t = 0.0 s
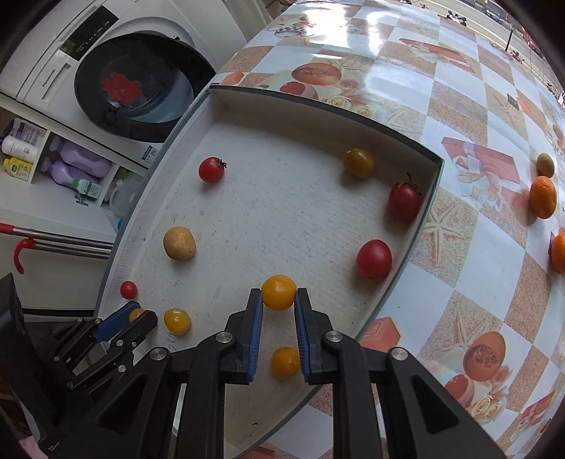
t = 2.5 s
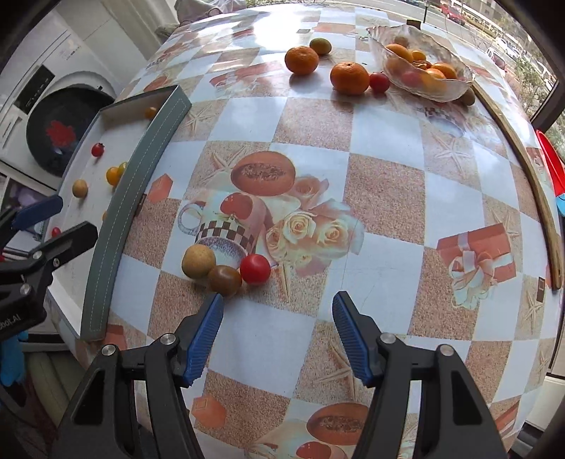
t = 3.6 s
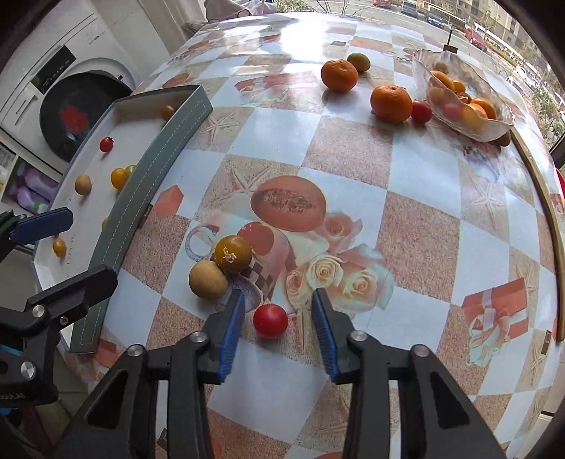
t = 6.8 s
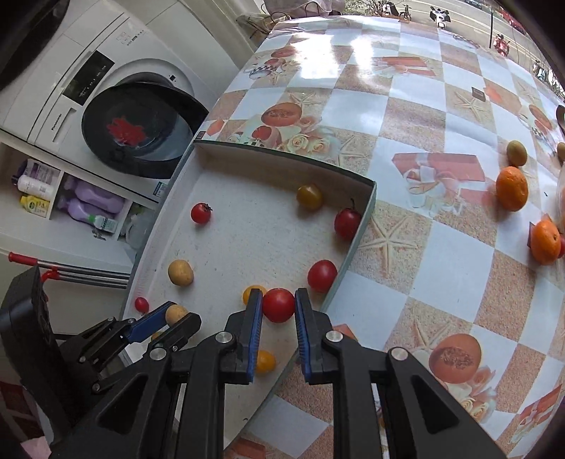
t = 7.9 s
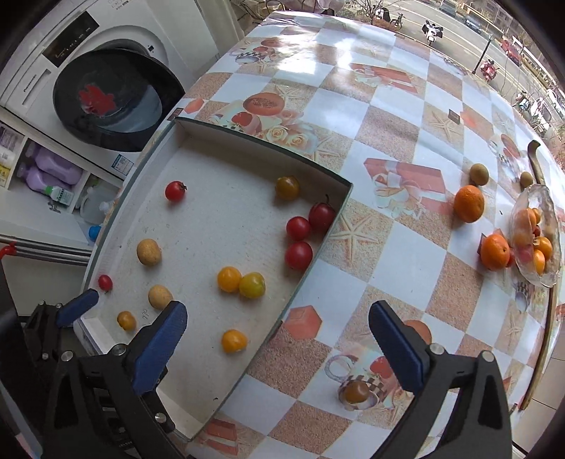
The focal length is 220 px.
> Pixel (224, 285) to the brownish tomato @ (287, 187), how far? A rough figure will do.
around 0.10 meters
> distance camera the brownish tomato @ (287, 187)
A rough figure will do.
around 0.18 meters
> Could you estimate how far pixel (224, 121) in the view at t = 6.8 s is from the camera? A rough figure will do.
around 0.27 meters
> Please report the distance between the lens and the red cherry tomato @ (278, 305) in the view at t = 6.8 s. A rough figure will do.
around 0.11 meters
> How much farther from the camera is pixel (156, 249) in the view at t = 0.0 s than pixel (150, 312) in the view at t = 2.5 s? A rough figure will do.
0.03 meters
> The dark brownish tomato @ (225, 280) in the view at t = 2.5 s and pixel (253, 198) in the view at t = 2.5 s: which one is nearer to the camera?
the dark brownish tomato @ (225, 280) in the view at t = 2.5 s
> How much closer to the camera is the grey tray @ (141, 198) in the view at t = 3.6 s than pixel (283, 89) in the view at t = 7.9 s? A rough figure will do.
0.06 meters
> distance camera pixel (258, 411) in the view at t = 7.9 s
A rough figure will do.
around 0.17 meters
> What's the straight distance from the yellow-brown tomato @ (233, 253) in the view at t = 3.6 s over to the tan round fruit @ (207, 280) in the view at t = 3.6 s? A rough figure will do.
around 0.02 meters
